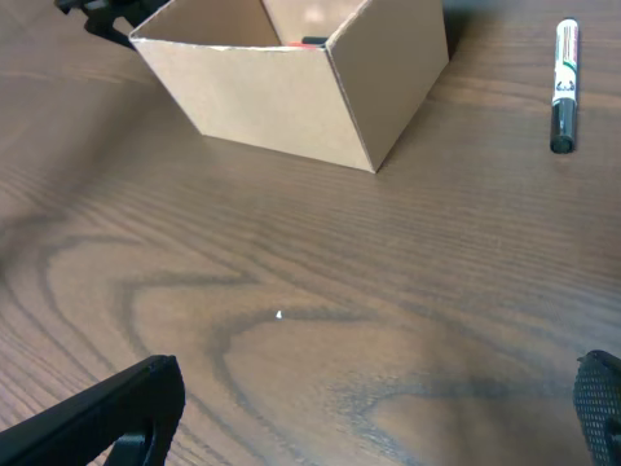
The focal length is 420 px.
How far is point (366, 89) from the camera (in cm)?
26.1
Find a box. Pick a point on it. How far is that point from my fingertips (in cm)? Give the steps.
Where the fingertips would meet: at (373, 385), depth ≈ 9.5 cm
Box: at (318, 102), depth ≈ 26.0 cm
Forward = object depth - fingertip depth = 26.0 - 9.5 = 16.5 cm
Right of the fingertips ≈ -3.4 cm
Down from the fingertips ≈ -11.4 cm
Total distance = sqrt(forward^2 + right^2 + down^2) = sqrt(16.5^2 + (-3.4)^2 + (-11.4)^2) = 20.3 cm
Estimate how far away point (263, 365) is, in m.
0.233
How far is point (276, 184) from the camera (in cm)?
32.1
